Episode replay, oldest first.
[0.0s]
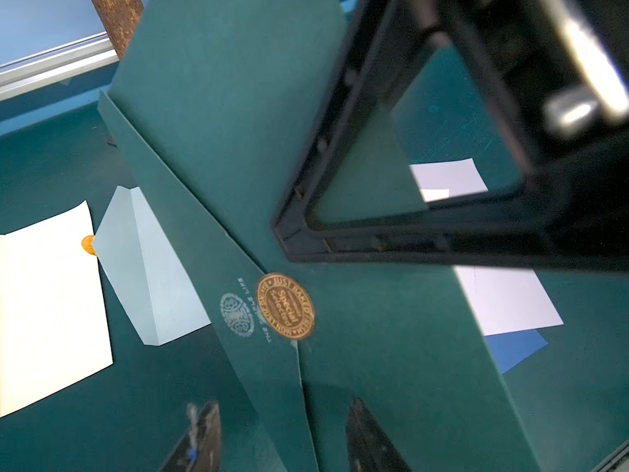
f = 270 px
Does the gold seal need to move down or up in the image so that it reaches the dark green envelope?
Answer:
up
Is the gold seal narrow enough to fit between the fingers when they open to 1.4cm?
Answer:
No
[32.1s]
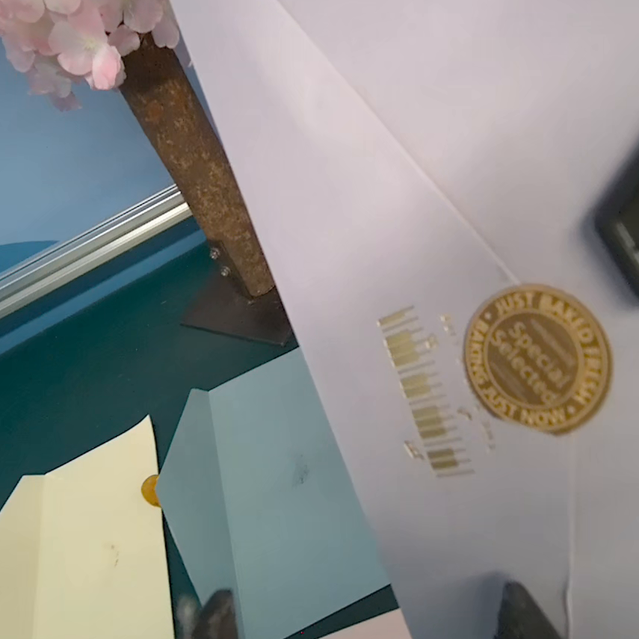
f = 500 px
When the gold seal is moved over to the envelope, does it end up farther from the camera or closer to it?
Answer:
farther
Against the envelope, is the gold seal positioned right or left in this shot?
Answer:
right
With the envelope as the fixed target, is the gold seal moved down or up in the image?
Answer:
down
